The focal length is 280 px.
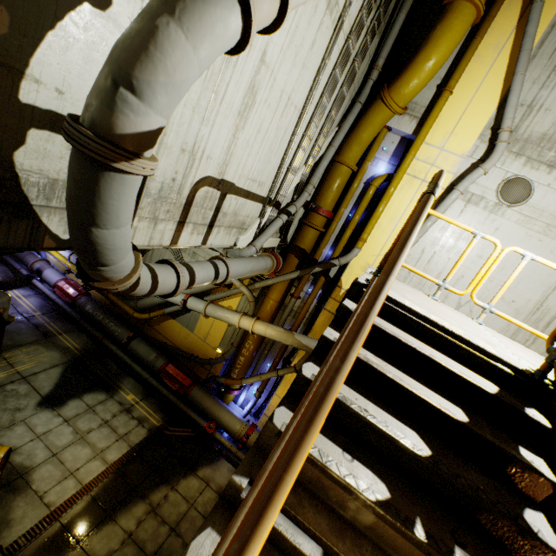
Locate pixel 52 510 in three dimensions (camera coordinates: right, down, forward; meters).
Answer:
(-5.37, 5.53, 6.62)

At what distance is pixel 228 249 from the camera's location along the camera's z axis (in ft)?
22.8

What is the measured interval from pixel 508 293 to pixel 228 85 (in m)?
8.74

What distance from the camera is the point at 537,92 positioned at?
7129mm

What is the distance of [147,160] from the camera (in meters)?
2.15

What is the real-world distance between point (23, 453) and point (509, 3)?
17.2m

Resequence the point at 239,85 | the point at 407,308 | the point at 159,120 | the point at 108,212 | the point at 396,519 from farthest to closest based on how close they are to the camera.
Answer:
the point at 239,85 > the point at 407,308 > the point at 108,212 > the point at 159,120 > the point at 396,519

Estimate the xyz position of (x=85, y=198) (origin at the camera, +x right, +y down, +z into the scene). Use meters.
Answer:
(-1.49, -0.62, 2.16)

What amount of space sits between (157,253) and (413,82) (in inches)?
429

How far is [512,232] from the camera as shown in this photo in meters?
7.62

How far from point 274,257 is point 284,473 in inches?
295

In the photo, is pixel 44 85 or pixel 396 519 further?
pixel 44 85

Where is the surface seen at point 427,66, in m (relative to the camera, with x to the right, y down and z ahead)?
(3.73, -5.27, 6.93)

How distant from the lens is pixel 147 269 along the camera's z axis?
3.77 m

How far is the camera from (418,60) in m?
6.96

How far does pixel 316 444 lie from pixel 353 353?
1235 mm

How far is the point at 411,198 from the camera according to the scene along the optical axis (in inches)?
332

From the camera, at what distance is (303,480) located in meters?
1.94

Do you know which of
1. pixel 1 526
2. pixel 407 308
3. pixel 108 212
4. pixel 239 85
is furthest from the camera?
pixel 1 526

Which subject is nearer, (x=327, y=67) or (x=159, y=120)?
(x=159, y=120)

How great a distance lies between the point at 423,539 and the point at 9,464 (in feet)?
32.3

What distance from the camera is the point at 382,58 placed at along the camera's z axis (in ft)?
25.5

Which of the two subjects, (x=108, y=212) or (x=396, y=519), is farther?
(x=108, y=212)
